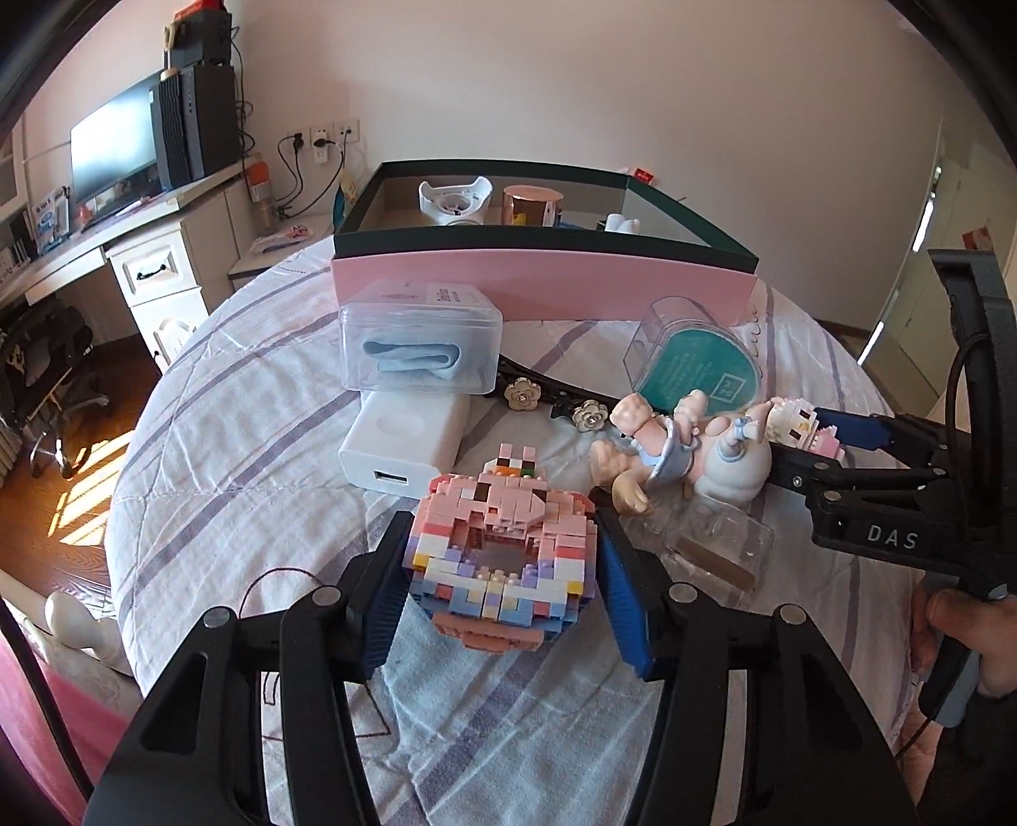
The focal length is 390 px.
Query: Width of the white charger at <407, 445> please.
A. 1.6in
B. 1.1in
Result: A
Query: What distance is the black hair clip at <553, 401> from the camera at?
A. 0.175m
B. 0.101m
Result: A
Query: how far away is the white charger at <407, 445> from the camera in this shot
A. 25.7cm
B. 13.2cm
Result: B
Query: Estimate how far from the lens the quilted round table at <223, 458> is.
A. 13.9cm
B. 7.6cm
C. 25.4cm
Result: A
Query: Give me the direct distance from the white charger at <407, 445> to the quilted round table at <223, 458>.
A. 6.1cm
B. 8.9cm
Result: B
